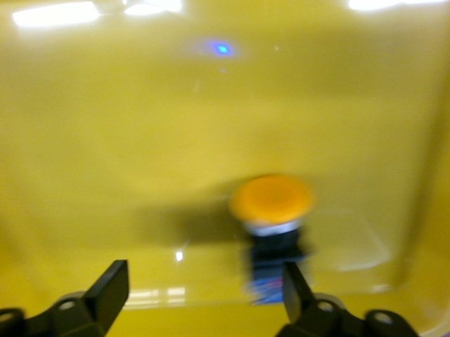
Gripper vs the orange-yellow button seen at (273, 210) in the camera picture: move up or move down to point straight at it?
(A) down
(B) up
B
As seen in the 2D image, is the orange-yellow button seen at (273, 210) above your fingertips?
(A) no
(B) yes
B
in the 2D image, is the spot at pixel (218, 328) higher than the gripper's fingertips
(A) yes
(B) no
B
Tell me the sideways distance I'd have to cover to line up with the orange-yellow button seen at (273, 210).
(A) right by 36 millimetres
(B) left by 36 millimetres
A
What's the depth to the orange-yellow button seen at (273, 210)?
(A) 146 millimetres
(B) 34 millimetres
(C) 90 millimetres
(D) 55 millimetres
A
